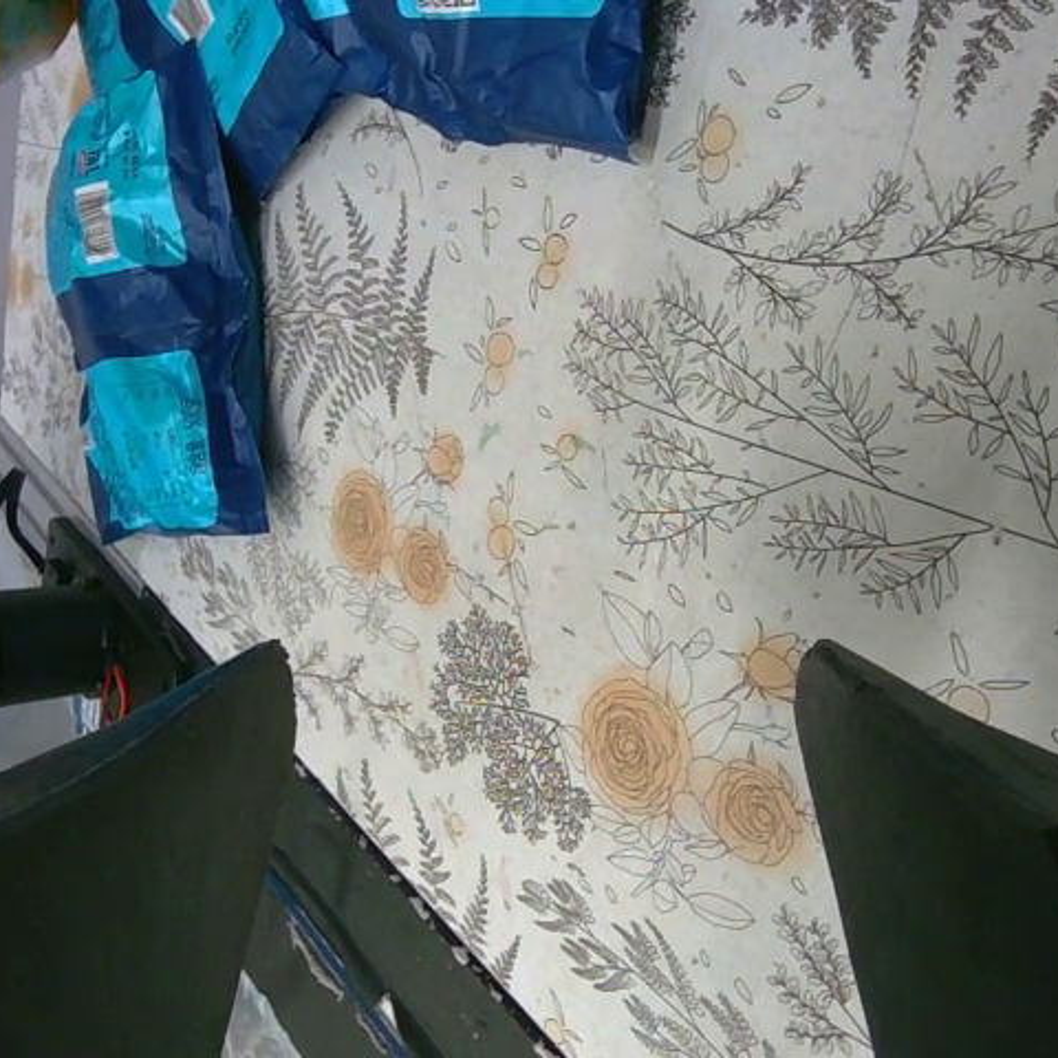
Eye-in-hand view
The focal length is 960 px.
Please estimate the real-world length of the blue candy bag near [146, 252], taking its longest visible dimension. (Unit: m) Use a full sentence.
Answer: End to end, the blue candy bag near [146, 252] spans about 0.186 m.
Depth to the blue candy bag near [146, 252], please. (Unit: m) Use a full sentence.
Answer: In this image, the depth of the blue candy bag near [146, 252] is roughly 0.389 m.
